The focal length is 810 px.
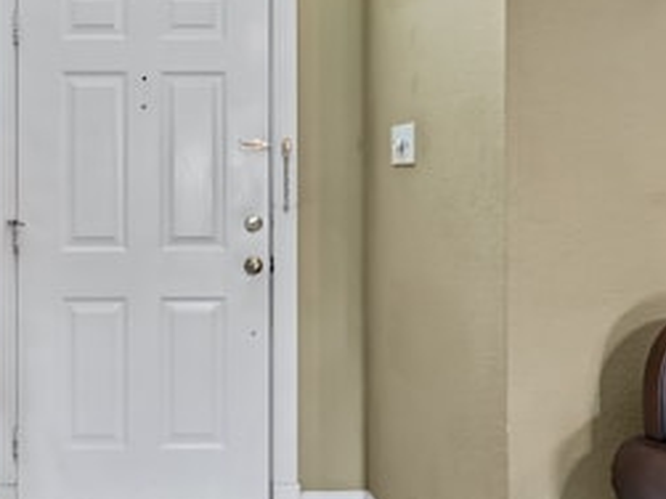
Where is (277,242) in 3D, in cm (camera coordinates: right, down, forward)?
(-21, -3, 287)

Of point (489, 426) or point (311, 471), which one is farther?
point (311, 471)

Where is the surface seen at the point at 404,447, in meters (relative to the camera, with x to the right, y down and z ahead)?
(0.19, 0.59, 2.62)

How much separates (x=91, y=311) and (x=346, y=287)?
901mm

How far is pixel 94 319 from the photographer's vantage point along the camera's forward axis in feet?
8.98

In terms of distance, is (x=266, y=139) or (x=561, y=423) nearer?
(x=561, y=423)

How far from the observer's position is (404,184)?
2.56m

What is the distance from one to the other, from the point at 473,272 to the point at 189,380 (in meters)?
1.17

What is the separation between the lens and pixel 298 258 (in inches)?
114

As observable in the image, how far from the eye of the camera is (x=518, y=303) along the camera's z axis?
1.98 m

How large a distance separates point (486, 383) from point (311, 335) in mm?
955

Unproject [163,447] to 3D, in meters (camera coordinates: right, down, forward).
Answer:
(-0.60, 0.69, 2.82)

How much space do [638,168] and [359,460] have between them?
4.79 feet

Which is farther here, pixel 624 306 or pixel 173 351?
pixel 173 351

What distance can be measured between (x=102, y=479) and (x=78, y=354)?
44cm

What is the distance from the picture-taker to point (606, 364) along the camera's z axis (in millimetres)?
2034

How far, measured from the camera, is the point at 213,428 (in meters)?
2.86

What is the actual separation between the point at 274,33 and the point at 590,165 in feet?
4.08

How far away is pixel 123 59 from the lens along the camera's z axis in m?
2.69

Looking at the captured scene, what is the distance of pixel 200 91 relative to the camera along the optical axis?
276cm

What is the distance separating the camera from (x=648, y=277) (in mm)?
2042
